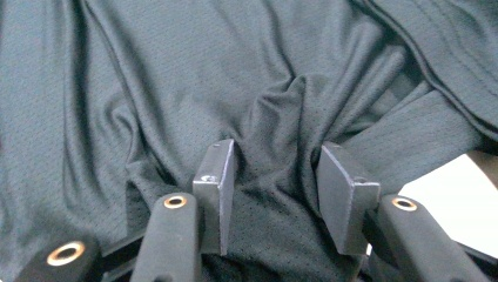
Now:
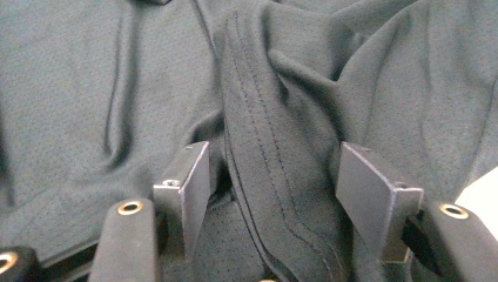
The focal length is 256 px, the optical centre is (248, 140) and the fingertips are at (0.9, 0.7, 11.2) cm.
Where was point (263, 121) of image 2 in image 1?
[172, 98]
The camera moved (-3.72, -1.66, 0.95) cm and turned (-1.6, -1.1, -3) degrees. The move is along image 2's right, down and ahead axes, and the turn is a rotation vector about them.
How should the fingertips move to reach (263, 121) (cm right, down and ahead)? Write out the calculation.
Same point in image 1: (172, 98)
Lens distortion: small
With the camera's turn undone = (172, 98) rotated by (1.6, 1.1, 3) degrees = (179, 87)
Parallax in x = 179 − 263 = -84 px
Pixels from centre = 179 − 248 = -69 px
Depth = (focal length × move right − pixels from centre × move ahead) ÷ parallax = (256 × (-3.72) − (-69) × 0.95) ÷ (-84) = (-952.32 − (-65.55)) ÷ (-84) = -886.77 ÷ (-84) = 10.6 cm
Right of the camera = (x − centre x) × depth ÷ focal length = (263 − 248) × 10.6 ÷ 256 = 0.6 cm
Down from the camera = (y − centre y) × depth ÷ focal length = (121 − 140) × 10.6 ÷ 256 = -0.8 cm
From the fingertips = (right, down, depth) − fingertips = (0.6, -0.8, 10.6) − (0.9, 0.7, 11.2) = (-0.3, -1.5, -0.6) cm
Between the fingers? maybe
